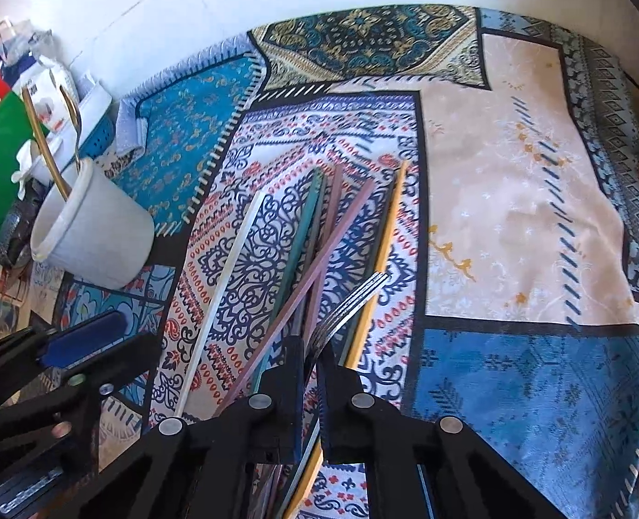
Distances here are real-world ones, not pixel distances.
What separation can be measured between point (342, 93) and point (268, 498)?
1.045 ft

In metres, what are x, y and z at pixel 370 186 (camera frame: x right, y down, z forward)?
(0.033, -0.048, 0.180)

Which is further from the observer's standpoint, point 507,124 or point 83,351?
point 507,124

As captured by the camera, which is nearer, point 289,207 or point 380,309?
point 380,309

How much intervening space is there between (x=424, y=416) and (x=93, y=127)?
0.493 m

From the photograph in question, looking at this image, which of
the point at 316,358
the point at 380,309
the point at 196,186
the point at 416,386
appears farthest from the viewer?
the point at 196,186

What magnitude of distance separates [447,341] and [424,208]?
0.081 m

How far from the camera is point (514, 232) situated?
14.7 centimetres

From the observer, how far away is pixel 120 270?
0.644 feet

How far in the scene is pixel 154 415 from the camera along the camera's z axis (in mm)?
157

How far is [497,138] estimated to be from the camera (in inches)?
6.86

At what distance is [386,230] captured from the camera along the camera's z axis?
163mm

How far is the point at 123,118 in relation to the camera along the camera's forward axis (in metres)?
0.299

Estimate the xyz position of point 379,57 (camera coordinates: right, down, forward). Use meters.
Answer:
(0.066, -0.216, 0.243)

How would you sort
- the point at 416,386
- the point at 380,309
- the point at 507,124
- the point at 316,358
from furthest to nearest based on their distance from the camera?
the point at 507,124, the point at 380,309, the point at 416,386, the point at 316,358

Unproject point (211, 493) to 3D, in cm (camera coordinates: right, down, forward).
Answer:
(-2.3, 5.0, 4.2)

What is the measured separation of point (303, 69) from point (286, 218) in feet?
0.670

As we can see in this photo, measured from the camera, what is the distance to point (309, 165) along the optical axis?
0.205 m

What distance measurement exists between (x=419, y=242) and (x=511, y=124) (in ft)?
0.480

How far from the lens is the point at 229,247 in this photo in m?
0.196

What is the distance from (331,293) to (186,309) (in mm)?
104

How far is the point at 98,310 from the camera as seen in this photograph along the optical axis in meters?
0.211

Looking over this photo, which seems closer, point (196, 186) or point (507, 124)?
point (507, 124)
